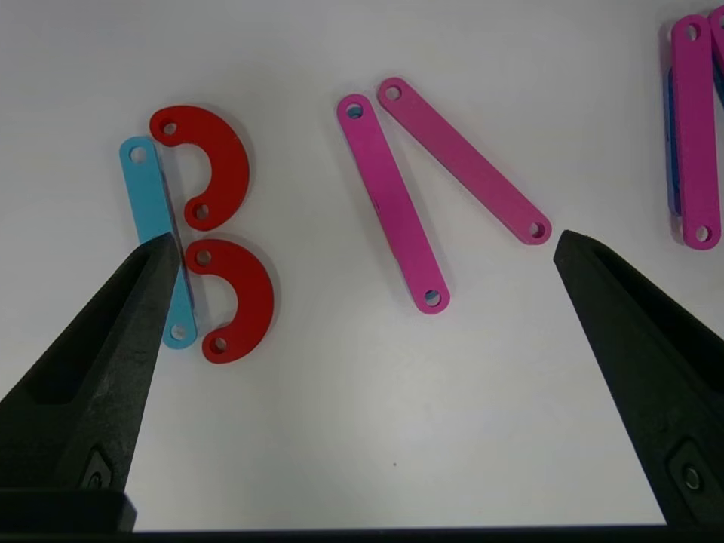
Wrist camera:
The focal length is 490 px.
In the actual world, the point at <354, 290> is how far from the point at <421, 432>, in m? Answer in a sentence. The distance from the point at <354, 290> to the point at <421, 432> is 0.092 m.
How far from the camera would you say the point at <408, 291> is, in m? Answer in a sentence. The distance from the camera to the point at <408, 291> is 0.283 m.
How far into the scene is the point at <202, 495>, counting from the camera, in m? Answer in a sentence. The z-distance from the camera to the point at <202, 495> is 0.282 m.
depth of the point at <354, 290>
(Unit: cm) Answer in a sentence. The point at <354, 290> is at a depth of 28.2 cm.
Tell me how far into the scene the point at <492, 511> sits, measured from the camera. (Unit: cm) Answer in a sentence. The z-distance from the camera to the point at <492, 511> is 29.3 cm.
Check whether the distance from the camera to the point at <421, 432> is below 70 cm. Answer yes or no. yes
